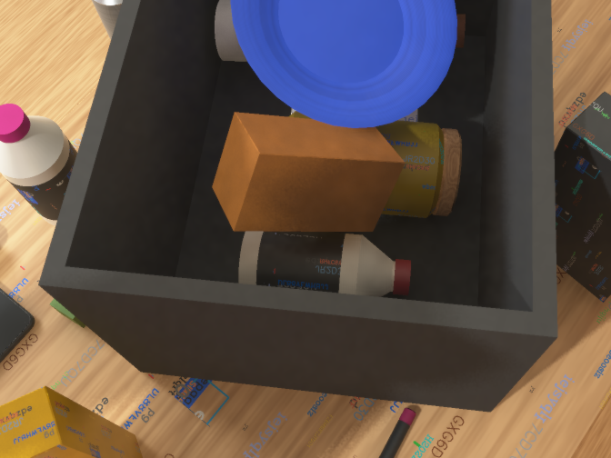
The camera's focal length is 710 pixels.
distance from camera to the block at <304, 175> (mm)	501
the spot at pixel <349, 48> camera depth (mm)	571
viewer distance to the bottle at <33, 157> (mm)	593
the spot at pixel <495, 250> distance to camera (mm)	552
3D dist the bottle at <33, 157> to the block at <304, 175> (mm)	245
